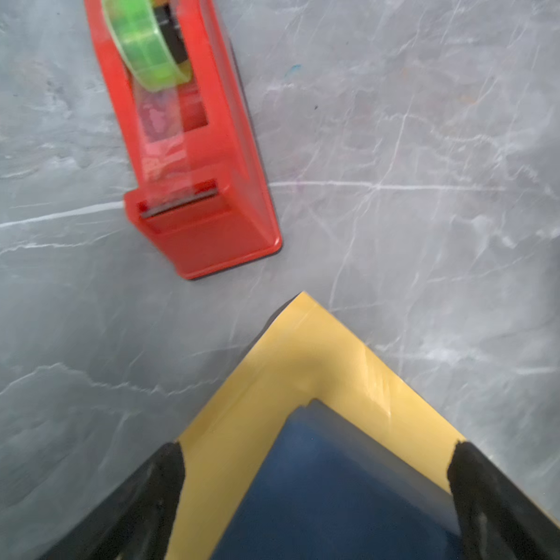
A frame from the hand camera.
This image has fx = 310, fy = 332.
**pointing line of jaws within 2 inches of the red tape dispenser at pixel column 200, row 194**
no

**The gripper needs to line up with the green tape roll at pixel column 146, row 43; what side-to-side move does that take?**
Roughly 2.8 inches left.

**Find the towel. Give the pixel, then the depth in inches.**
This photo doesn't show any towel.

